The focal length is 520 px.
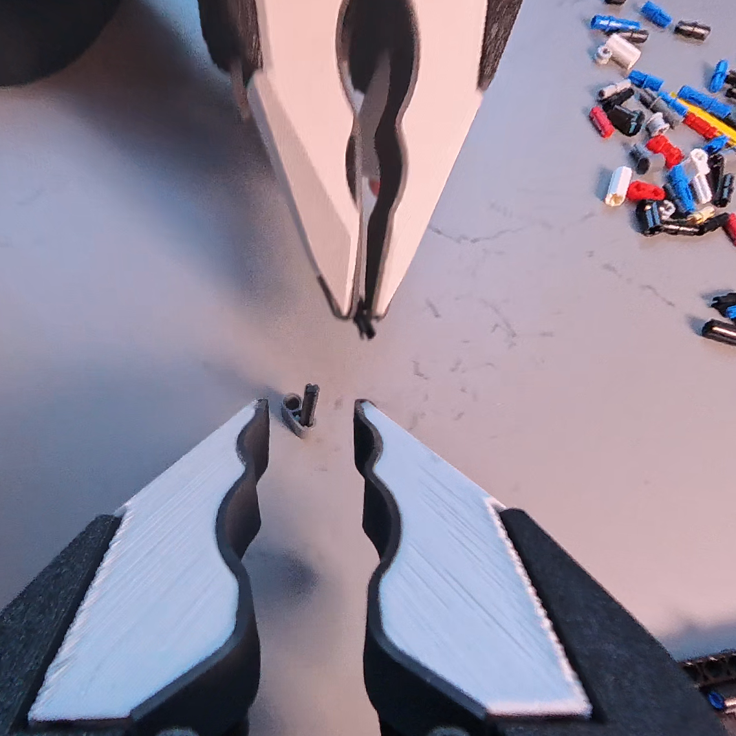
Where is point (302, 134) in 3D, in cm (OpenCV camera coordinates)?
(-1.8, -5.8, 14.6)

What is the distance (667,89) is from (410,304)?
18.6cm

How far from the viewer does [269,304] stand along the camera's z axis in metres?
0.200

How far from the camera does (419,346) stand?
0.668 feet

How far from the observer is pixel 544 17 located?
0.306 m

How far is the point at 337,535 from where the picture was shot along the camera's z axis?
6.45 inches

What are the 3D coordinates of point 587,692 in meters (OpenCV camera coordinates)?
(0.027, 0.041, 0.062)

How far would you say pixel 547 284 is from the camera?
0.228 m

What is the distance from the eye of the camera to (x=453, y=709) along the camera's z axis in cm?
6.0

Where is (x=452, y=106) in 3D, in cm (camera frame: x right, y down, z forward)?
(2.1, -6.8, 16.0)

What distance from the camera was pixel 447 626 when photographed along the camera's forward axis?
2.75 inches

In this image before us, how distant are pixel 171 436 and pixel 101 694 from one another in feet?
0.392

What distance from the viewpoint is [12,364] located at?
170 mm

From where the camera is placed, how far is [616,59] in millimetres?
298
